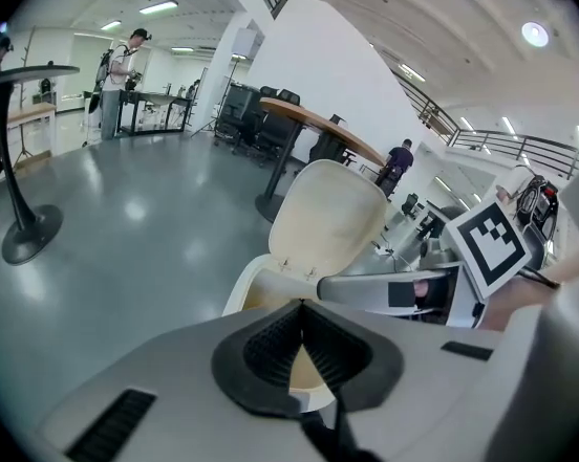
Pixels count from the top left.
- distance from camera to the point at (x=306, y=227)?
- 11.9 inches, roughly.
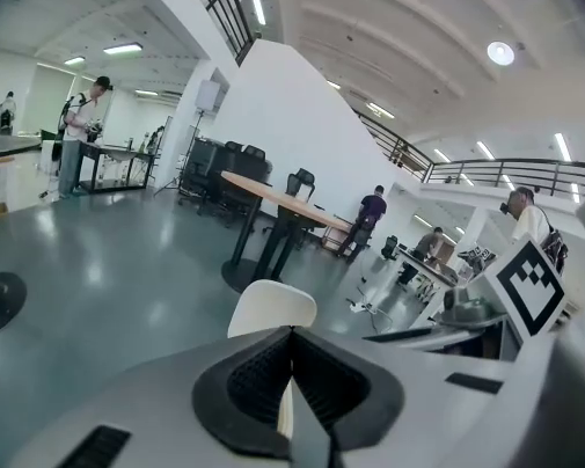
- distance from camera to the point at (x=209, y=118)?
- 185.6 inches, roughly.
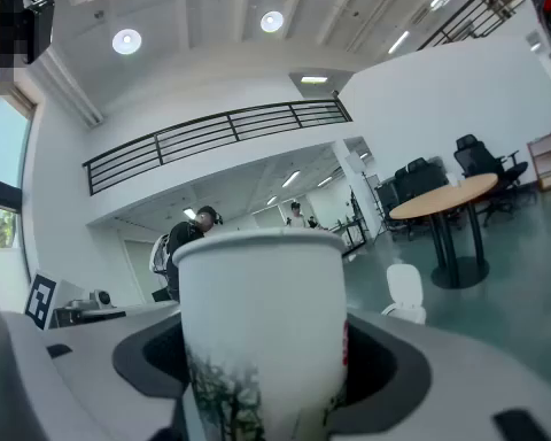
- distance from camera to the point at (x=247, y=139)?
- 119.6 inches, roughly.
